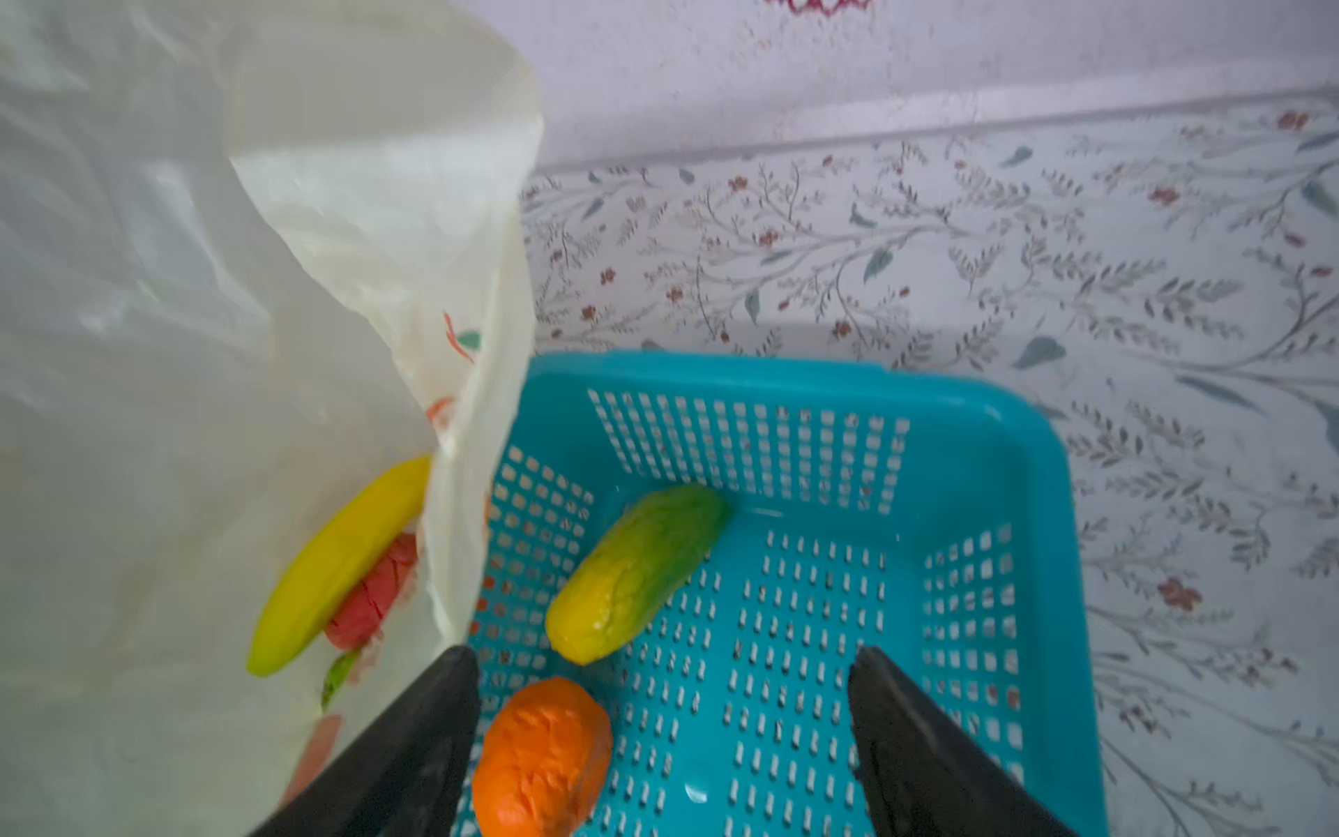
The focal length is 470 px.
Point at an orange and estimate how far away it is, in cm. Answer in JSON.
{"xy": [546, 757], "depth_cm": 21.6}
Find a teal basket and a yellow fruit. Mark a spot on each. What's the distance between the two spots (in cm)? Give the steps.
Teal basket: at (899, 538), depth ≈ 26.3 cm
Yellow fruit: at (346, 547), depth ≈ 27.0 cm
Difference across the image ≈ 31.6 cm
Depth difference = 27.0 − 26.3 = 0.7 cm
Straight-line distance = √(difference across the image² + depth difference²) = √(31.6² + 0.7²) = 31.6 cm
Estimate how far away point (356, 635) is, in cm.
28.1
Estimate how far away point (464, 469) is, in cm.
13.4
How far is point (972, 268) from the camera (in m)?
0.331
